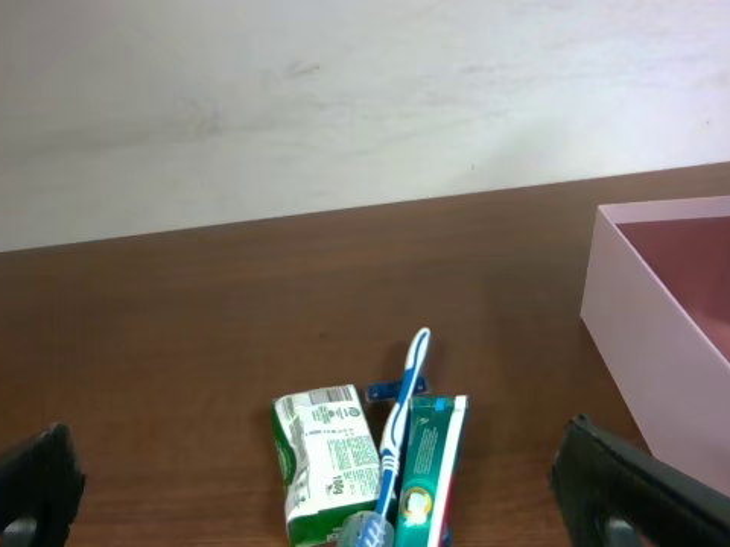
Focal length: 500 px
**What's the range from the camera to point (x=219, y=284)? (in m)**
0.494 m.

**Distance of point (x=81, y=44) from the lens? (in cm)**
The depth is 50.9 cm.

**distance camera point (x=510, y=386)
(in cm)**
Its depth is about 34.1 cm.

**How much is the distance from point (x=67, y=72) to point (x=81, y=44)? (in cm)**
3.5 cm or so.

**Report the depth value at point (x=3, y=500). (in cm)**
6.8 cm, roughly.

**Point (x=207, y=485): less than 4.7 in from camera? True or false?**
False.

